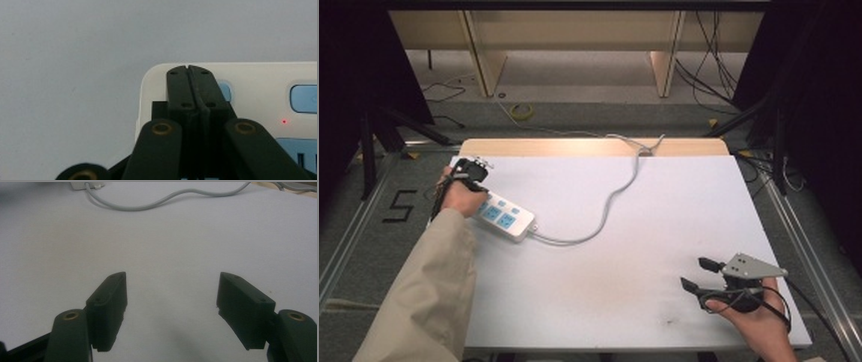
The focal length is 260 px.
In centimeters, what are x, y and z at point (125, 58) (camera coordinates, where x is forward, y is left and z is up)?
(15.9, 2.1, 2.0)

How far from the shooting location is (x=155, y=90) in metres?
0.111

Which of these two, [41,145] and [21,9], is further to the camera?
[21,9]

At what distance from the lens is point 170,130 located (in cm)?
7.2

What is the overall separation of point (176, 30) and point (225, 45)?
31 mm

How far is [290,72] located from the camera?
104mm

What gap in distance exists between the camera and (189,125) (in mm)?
78

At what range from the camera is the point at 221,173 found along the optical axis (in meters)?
0.079

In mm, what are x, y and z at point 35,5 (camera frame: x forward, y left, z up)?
(185, 90, 62)

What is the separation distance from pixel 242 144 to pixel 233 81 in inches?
1.92

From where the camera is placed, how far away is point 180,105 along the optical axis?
8.0 centimetres

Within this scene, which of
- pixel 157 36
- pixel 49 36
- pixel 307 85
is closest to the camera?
pixel 307 85

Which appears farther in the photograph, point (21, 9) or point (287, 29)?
point (21, 9)

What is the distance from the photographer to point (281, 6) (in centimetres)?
13.7

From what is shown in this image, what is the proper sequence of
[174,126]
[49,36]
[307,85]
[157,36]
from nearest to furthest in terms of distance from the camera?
1. [174,126]
2. [307,85]
3. [157,36]
4. [49,36]

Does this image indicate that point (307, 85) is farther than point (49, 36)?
No

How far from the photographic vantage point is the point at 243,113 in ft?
0.350

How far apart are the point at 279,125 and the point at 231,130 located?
0.042 metres

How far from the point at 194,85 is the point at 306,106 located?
0.159 feet

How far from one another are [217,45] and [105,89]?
0.073m

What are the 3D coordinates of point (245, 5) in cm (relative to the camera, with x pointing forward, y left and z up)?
(14.2, -5.1, 4.9)

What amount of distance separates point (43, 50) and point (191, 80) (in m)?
0.127

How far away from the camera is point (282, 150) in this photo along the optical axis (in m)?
0.062
